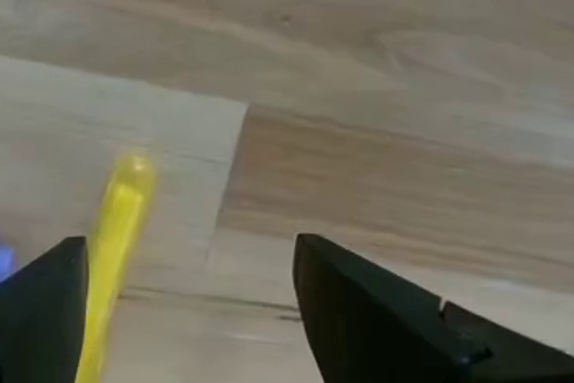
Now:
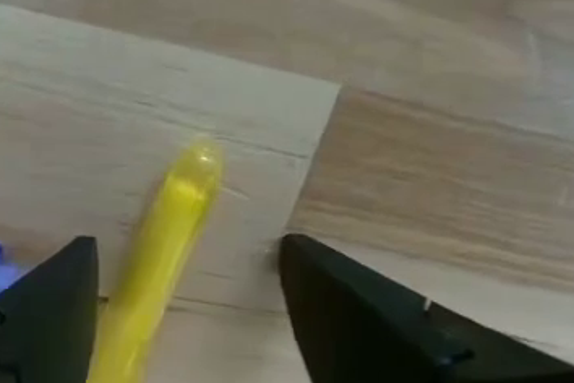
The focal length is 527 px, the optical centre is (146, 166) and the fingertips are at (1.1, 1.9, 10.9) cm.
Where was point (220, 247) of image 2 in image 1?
[160, 241]
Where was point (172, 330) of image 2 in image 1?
[126, 315]
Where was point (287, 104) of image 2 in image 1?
[206, 121]
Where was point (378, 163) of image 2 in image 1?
[287, 166]
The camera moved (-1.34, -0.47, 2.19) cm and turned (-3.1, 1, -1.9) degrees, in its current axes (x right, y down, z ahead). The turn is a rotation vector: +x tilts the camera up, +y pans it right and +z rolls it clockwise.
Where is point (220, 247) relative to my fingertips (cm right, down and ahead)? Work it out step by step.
In image 1: (160, 241)
Lens distortion: small
Without the rotation = (160, 241) rotated by (3.1, -1, 1.9) degrees = (149, 212)
Parallax in x = 149 - 220 = -71 px
Pixels from centre = 149 - 146 = 3 px
Depth = (focal length · move right - pixels from centre · move ahead) / parallax = (527 · (-1.34) - 3 · 2.19) / (-71) = (-706.18 - 6.57) / (-71) = -712.75 / (-71) = 10.0 cm
Right of the camera = (x - centre x) · depth / focal length = (220 - 146) · 10.0 / 527 = 1.4 cm
Down from the camera = (y - centre y) · depth / focal length = (247 - 166) · 10.0 / 527 = 1.5 cm
Offset = (right, down, depth) - fingertips = (1.4, 1.5, 10.0) - (1.1, 1.9, 10.9) = (0.3, -0.4, -0.9) cm
Between the fingers? yes
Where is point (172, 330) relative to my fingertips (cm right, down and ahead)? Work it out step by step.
In image 1: (126, 315)
Lens distortion: small
Without the rotation = (126, 315) rotated by (3.1, -1, 1.9) degrees = (113, 284)
Parallax in x = 113 - 172 = -59 px
Pixels from centre = 113 - 146 = -33 px
Depth = (focal length · move right - pixels from centre · move ahead) / parallax = (527 · (-1.34) - (-33) · 2.19) / (-59) = (-706.18 - (-72.27)) / (-59) = -633.91 / (-59) = 10.7 cm
Right of the camera = (x - centre x) · depth / focal length = (172 - 146) · 10.7 / 527 = 0.5 cm
Down from the camera = (y - centre y) · depth / focal length = (330 - 166) · 10.7 / 527 = 3.3 cm
Offset = (right, down, depth) - fingertips = (0.5, 3.3, 10.7) - (1.1, 1.9, 10.9) = (-0.6, 1.4, -0.2) cm
Between the fingers? maybe
